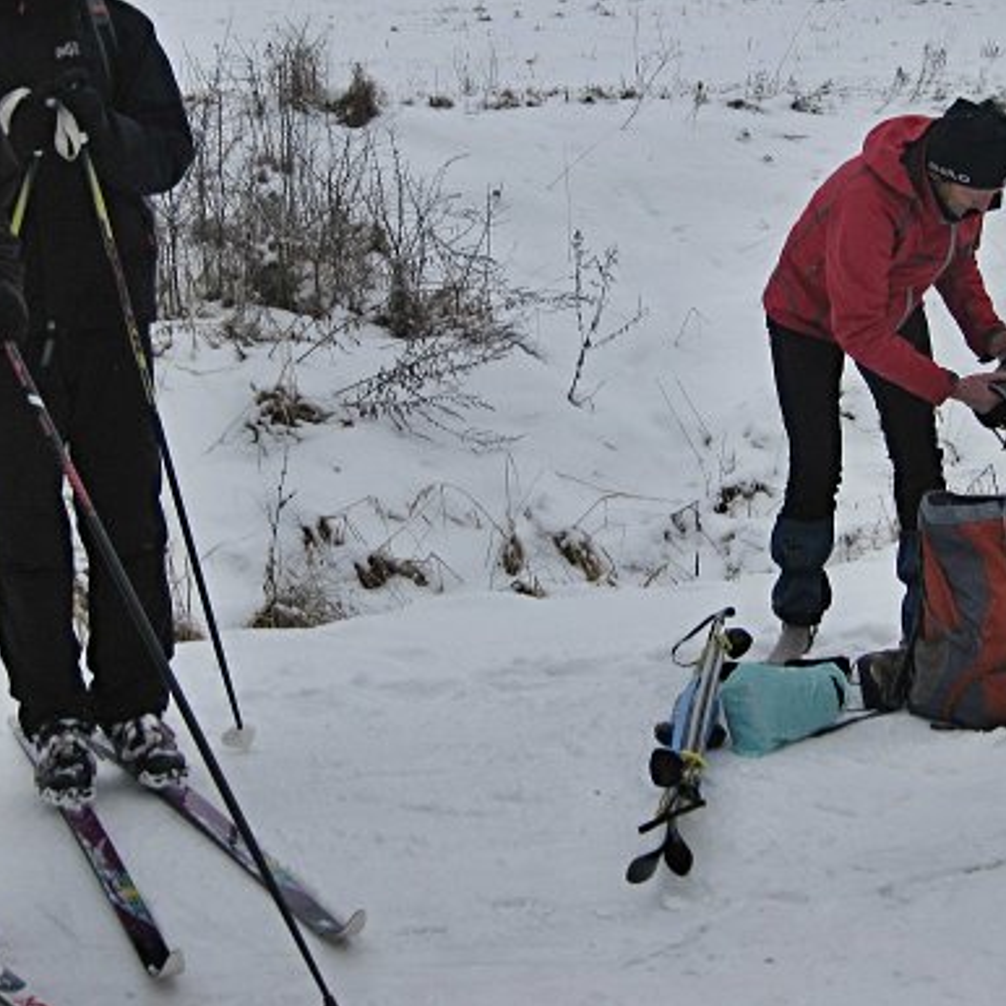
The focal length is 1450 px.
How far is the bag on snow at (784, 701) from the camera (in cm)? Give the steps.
Edge pixels: (719, 706), (848, 706)
True size ≈ 36.8 cm
Size in the image = 848 − 719 = 129 px
Depth = focal length × true size ÷ size in the image = 1450 × 36.8 ÷ 129 = 413.6 cm
